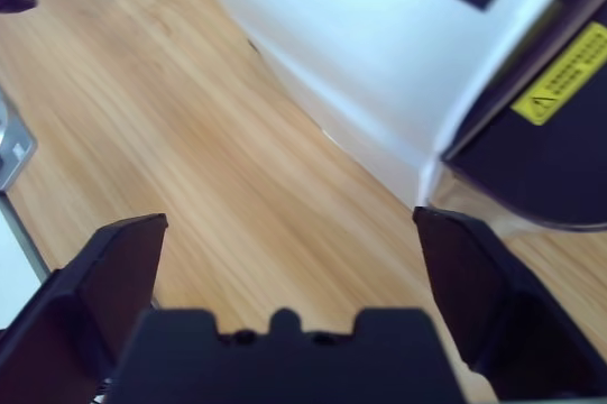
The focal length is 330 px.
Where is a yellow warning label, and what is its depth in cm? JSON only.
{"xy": [568, 77], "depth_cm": 12.8}
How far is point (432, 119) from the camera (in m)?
0.128
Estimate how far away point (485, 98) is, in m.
0.136
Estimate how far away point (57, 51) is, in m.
0.487
